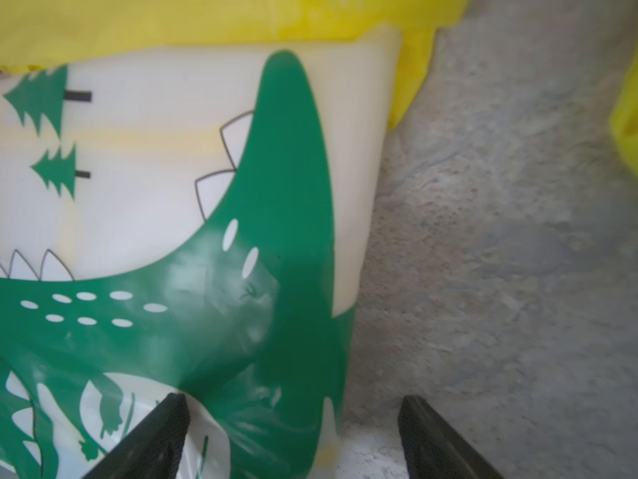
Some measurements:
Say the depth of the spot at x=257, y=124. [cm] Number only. 6.9
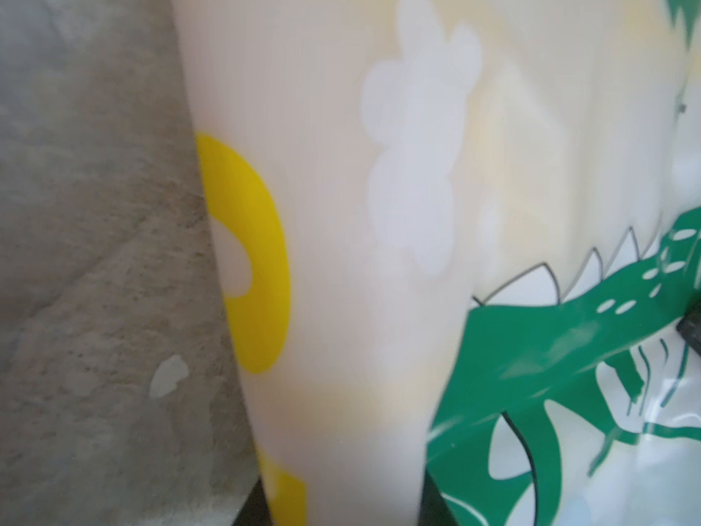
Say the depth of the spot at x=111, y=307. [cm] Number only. 8.3
